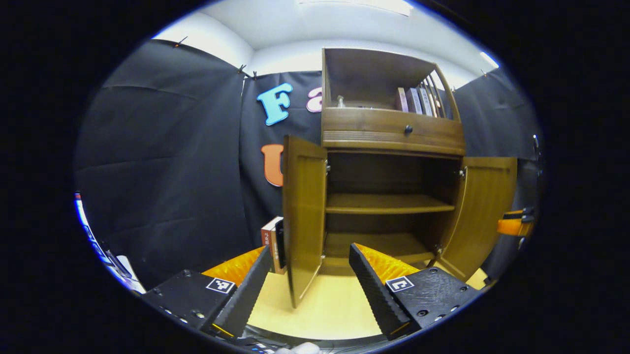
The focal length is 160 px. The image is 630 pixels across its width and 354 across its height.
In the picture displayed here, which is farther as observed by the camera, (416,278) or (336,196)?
(336,196)

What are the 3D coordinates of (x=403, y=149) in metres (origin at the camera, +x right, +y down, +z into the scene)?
(0.278, -0.101, 0.417)

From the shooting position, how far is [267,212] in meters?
1.00

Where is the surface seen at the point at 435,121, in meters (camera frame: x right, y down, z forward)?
(0.418, -0.221, 0.380)

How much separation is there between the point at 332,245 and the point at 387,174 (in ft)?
1.63

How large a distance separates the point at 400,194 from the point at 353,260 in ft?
2.23

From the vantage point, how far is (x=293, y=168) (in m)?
0.25

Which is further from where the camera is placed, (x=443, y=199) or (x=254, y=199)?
(x=254, y=199)

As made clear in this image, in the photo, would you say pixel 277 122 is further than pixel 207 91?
Yes

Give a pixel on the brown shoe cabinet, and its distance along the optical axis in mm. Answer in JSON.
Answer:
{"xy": [388, 133], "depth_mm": 422}

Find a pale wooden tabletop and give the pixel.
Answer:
(325, 310)

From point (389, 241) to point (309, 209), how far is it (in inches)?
23.91

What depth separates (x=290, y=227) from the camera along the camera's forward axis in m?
0.25

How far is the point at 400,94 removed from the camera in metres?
0.57

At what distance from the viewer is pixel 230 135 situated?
2.736 ft

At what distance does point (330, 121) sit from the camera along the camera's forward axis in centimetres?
44.9

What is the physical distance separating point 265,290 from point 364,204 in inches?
21.28

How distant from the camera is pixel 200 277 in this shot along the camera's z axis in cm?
6.3

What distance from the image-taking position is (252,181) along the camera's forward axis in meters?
0.97
